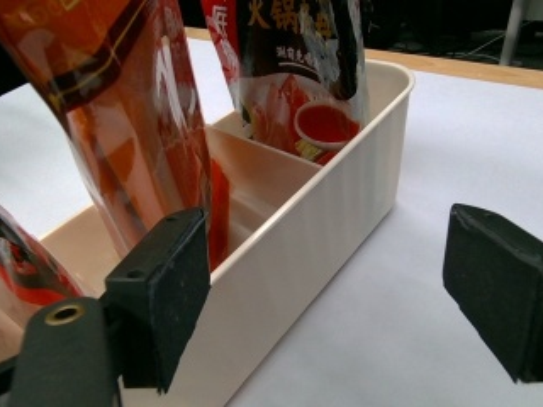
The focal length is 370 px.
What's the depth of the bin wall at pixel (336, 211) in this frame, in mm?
About 175 millimeters from the camera.

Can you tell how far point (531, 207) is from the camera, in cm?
I'd say 22.5 centimeters.

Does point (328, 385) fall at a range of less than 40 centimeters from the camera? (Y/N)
Y.

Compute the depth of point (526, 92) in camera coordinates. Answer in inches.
12.4 inches or so.

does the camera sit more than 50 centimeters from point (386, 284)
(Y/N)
N.

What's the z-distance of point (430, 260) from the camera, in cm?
That's 21.3 centimeters.

